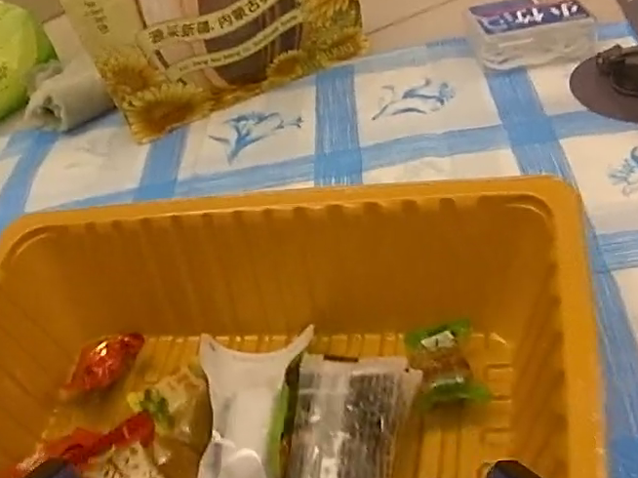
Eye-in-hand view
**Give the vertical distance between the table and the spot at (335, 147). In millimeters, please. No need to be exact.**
0 mm

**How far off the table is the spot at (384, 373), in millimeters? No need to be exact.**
22 mm

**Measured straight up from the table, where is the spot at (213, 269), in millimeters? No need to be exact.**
37 mm

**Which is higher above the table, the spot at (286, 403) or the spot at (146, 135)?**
the spot at (286, 403)

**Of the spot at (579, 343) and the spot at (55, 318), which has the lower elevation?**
the spot at (55, 318)

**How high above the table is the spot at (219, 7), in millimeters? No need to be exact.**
75 mm

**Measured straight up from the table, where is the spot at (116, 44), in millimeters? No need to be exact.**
81 mm

